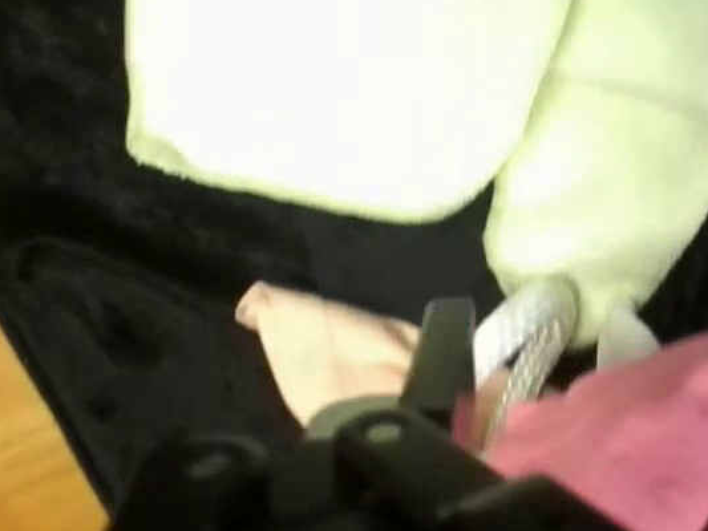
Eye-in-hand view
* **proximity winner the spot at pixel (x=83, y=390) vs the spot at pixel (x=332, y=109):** spot at pixel (x=332, y=109)
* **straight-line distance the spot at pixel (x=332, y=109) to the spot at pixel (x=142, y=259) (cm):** 11.3
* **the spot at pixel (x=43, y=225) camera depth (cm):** 42.4
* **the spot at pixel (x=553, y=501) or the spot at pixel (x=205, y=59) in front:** spot at pixel (x=553, y=501)
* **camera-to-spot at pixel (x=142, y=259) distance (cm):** 41.3
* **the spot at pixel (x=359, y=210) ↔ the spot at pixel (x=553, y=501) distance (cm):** 26.9
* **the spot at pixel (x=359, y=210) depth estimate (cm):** 36.0
